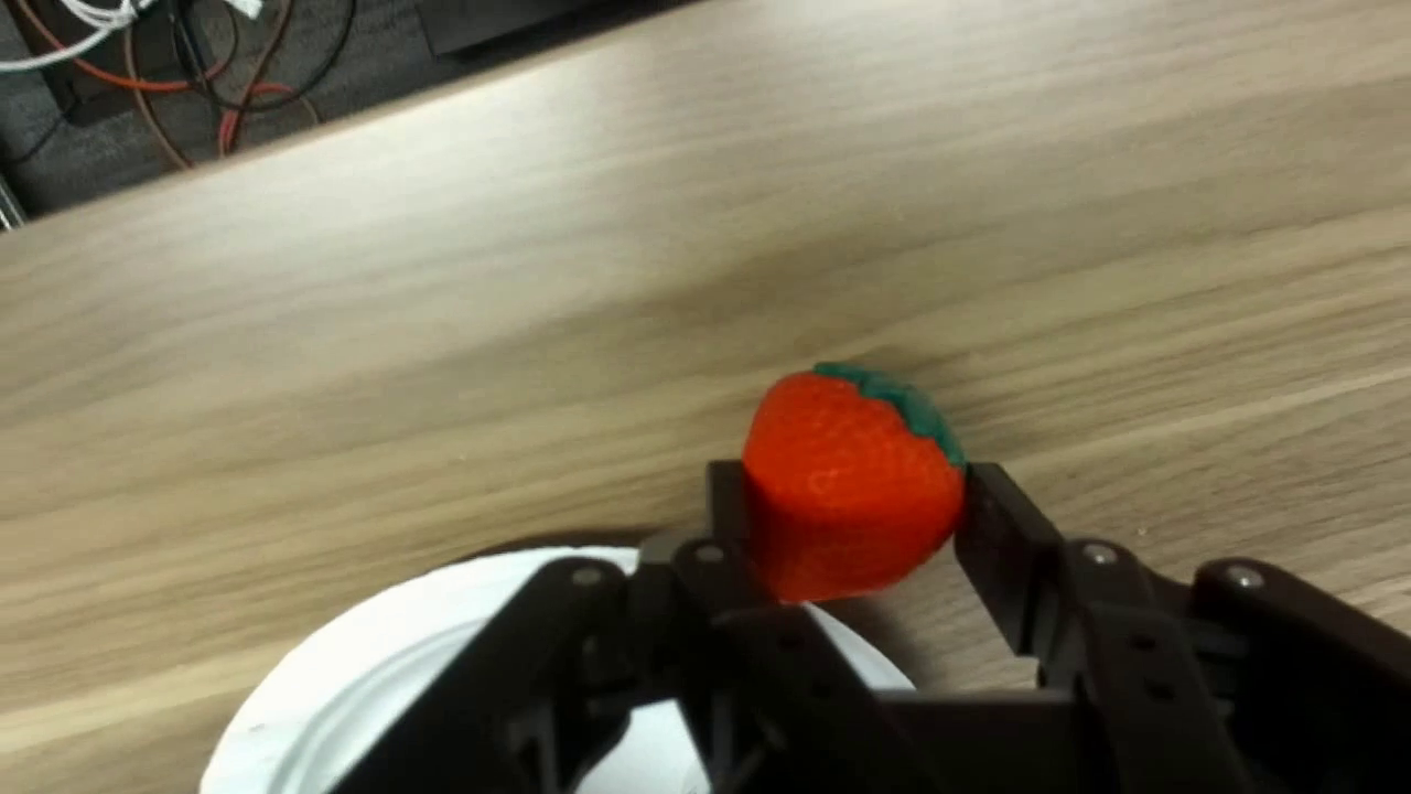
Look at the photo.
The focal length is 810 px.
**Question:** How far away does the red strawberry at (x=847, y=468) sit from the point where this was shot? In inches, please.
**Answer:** Approx. 5.9in

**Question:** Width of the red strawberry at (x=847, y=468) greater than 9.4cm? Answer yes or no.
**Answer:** No

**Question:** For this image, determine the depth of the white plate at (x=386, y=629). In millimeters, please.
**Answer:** Approx. 200mm

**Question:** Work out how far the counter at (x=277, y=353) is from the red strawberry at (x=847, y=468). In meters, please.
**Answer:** Approx. 0.146m

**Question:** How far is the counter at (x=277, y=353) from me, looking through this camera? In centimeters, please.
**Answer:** Approx. 20.2cm

